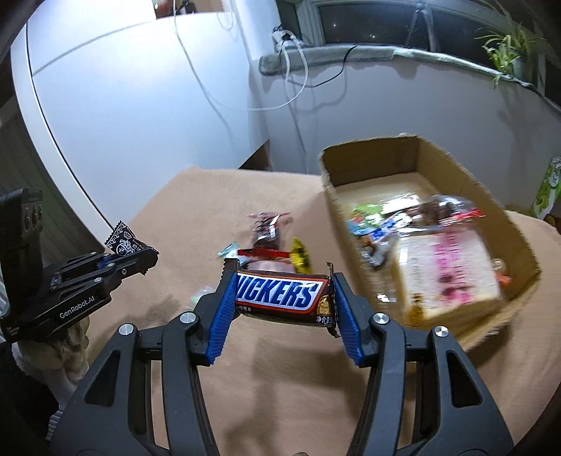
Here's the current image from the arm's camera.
Depth to the spot at pixel column 363, row 324, please. Report lengths in mm.

approximately 70 mm

Depth to the spot at pixel column 342, row 271, please. Report lengths in mm.

approximately 209 mm

Depth to the spot at pixel column 275, row 146, please. Report lengths in mm.

approximately 806 mm

Depth to the spot at pixel column 357, row 381, please. Report lengths in mm.

approximately 130 mm

Depth to the spot at pixel column 452, row 306, please. Report lengths in mm.

approximately 118 mm

Depth to the spot at pixel column 134, row 136, please. Report lengths in mm.

approximately 343 mm

